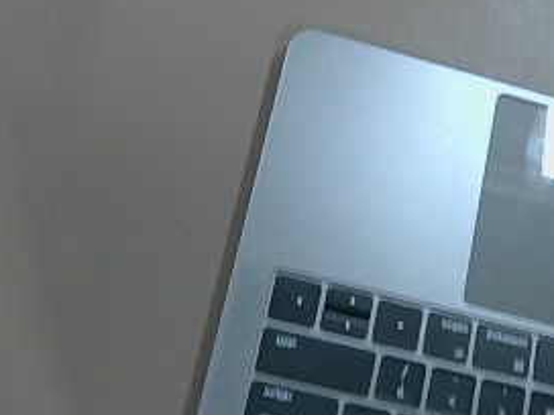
Query: Find the depth of the spot at column 300, row 23.
a) 0.371m b) 0.692m c) 2.409m d) 1.291m
Result: a
Query: how far is the spot at column 243, row 399 from the spot at column 440, row 346 in real life
a) 0.073m b) 0.352m c) 0.161m d) 0.033m
Result: a
Query: What's the distance from my viewpoint to the spot at column 436, row 257?
a) 0.726m b) 0.169m c) 0.351m
Result: c
Query: How far is the spot at column 300, row 23 to the spot at column 339, row 253?
a) 0.019m b) 0.206m c) 0.043m d) 0.094m
Result: d
Query: The spot at column 440, row 346 is how far from the camera?
a) 0.157m b) 0.343m c) 0.072m d) 0.750m
Result: b
Query: What's the camera's distance to the spot at column 243, row 399?
a) 0.331m b) 0.168m
Result: a
Query: does the camera sit more than 0.5m from the spot at column 90, row 259
a) No b) Yes
Result: a
